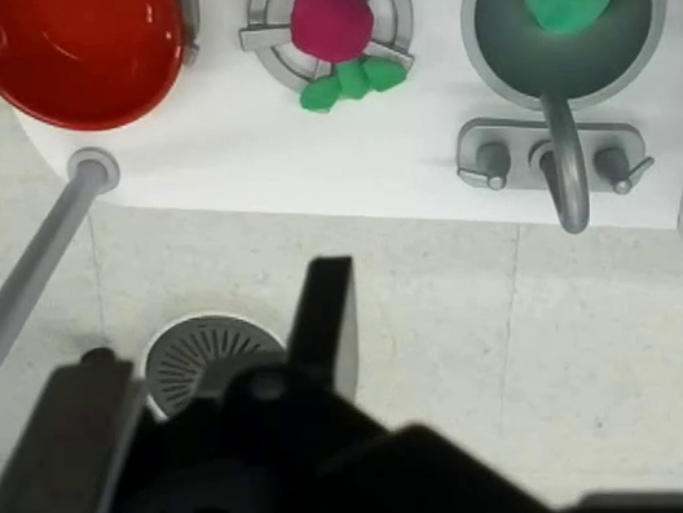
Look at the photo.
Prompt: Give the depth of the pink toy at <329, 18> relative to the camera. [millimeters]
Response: 694 millimeters.

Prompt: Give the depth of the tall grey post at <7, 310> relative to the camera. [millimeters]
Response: 692 millimeters.

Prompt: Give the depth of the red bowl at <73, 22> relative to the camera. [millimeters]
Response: 759 millimeters.

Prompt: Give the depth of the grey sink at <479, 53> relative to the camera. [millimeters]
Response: 745 millimeters.

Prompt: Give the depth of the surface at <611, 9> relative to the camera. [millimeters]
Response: 717 millimeters.

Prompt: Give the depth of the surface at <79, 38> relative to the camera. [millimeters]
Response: 765 millimeters.

